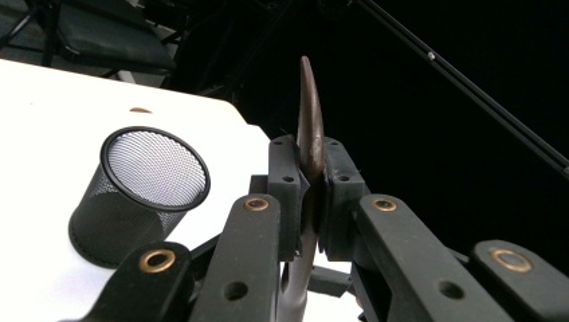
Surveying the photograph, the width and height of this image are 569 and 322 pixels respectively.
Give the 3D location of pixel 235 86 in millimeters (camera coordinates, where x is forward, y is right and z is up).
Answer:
(1453, -245, 372)

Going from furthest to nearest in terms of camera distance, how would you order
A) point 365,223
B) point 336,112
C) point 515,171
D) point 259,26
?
point 259,26
point 336,112
point 515,171
point 365,223

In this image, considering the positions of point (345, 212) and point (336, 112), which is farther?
point (336, 112)

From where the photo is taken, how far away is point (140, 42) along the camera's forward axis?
1000 mm

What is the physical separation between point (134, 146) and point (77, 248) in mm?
101

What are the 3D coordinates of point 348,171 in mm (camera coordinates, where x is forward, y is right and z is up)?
(91, 20, -3)

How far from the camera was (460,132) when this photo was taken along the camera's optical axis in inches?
37.90

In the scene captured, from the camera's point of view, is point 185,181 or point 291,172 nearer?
point 291,172

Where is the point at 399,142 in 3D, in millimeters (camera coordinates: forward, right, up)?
(1083, 427, 68)

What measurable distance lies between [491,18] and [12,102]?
1.172m

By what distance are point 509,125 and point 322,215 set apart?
1037mm

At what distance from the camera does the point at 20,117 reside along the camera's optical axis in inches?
11.72

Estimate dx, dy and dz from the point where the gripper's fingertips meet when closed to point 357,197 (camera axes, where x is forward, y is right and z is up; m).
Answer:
(-0.029, 0.012, -0.003)

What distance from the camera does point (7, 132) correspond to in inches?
10.96

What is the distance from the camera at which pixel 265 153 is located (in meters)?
0.571

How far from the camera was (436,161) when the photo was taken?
3.322 ft

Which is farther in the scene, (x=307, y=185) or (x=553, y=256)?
(x=553, y=256)

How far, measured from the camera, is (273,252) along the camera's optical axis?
58mm

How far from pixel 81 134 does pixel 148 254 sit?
13.54 inches

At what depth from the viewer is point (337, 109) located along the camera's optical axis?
4.016 feet

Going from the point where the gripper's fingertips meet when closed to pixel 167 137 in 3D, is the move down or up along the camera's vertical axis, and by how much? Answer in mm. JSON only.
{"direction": "up", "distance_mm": 29}

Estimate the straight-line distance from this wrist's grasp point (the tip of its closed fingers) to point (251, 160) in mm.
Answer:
416

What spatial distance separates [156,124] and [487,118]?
0.968 m

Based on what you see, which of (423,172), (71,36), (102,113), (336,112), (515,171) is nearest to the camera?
(102,113)

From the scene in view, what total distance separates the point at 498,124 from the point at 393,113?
326mm

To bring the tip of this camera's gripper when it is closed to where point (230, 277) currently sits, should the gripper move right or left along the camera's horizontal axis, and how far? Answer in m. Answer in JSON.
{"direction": "left", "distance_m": 0.019}

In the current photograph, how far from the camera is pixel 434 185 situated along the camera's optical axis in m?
1.020
